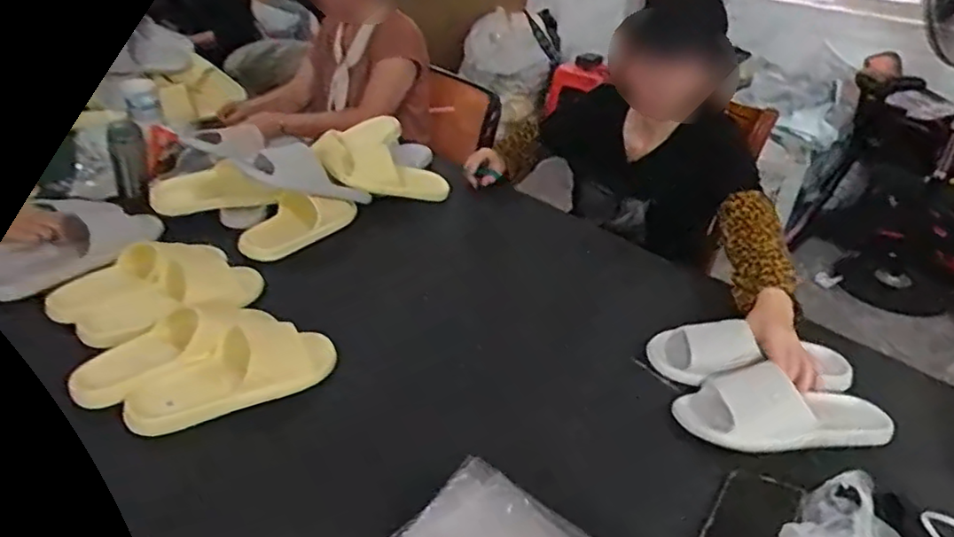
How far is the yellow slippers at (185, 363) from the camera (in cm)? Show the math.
Endpoints: (81, 407), (315, 332)
Physical size ~ 30.2 cm
Apparent size = sqrt((315 - 81)**2 + (407 - 332)**2) = 246 px
Focal length ~ 650 px
Depth = focal length * physical size / apparent size = 650 * 30.2 / 246 = 79.8 cm
